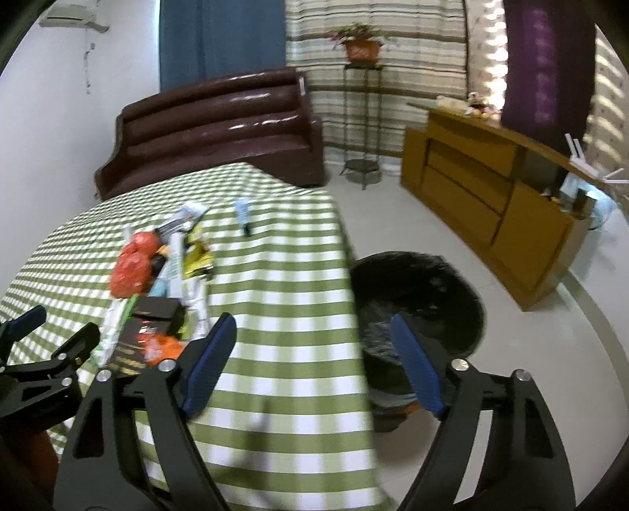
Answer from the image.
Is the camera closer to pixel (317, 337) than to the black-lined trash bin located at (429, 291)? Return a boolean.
True
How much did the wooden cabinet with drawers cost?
Can't tell from the photo.
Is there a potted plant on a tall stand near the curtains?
Yes, a potted plant sits on a tall stand in front of the curtains.
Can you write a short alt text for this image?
A robot's grippers face a table with a green checked cloth and a pile of mixed items in a living room.
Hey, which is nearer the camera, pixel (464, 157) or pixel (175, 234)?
pixel (175, 234)
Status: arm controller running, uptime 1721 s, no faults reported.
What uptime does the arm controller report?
1721 s
